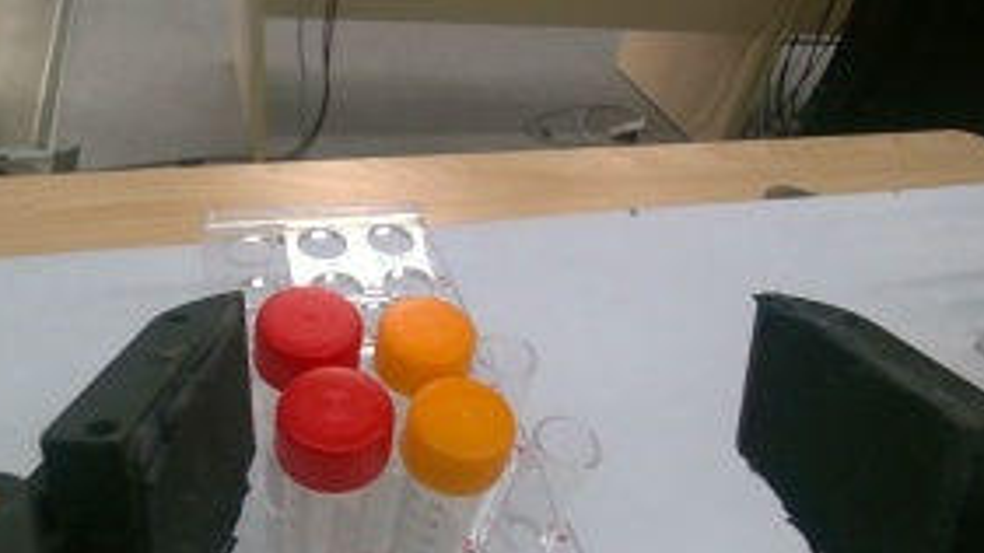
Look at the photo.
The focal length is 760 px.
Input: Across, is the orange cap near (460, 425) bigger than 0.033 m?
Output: no
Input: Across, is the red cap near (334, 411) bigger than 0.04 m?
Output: no
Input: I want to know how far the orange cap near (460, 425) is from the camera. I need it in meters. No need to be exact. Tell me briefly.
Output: 0.14 m.
